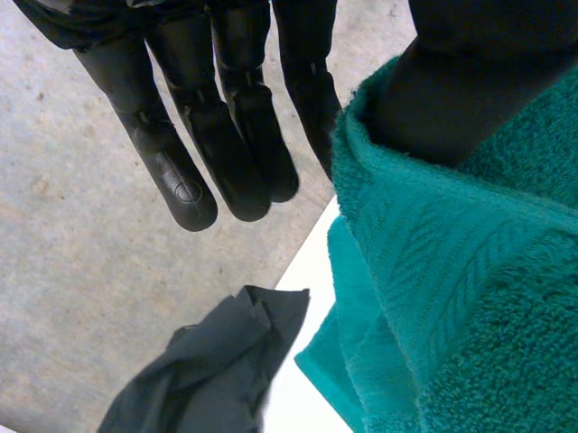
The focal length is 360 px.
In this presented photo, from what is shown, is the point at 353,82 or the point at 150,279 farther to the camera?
the point at 353,82

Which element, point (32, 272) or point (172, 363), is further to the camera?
point (32, 272)

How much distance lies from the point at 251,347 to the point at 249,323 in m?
0.033

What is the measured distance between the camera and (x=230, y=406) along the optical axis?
365mm

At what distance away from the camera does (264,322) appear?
41.2 cm

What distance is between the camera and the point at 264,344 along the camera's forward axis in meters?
0.408

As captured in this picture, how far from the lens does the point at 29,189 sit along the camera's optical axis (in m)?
0.543

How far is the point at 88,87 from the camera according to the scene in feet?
1.863

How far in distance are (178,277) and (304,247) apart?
0.225 metres

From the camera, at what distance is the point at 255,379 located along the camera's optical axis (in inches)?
15.23

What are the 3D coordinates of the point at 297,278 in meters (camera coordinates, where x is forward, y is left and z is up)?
(0.569, -0.012, -0.094)

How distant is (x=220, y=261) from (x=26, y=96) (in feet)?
1.305

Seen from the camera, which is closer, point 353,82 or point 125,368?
point 125,368

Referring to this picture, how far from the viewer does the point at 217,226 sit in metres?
0.622

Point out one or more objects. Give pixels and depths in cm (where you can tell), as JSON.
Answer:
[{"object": "dark cloth", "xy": [217, 370], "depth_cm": 38.4}, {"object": "towel", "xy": [469, 271]}]

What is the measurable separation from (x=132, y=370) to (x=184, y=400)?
25.5 cm

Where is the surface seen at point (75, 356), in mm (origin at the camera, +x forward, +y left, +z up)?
(557, 340, -218)

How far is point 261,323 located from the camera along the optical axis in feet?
1.317
